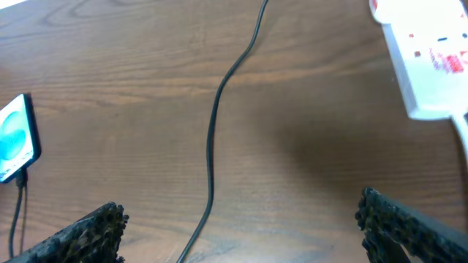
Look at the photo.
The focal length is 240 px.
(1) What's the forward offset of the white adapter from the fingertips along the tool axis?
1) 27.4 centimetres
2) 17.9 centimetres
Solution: 2)
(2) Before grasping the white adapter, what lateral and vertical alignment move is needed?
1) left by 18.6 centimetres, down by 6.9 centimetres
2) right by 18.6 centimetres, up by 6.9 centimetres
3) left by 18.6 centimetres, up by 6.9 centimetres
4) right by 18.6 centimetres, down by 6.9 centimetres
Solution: 2)
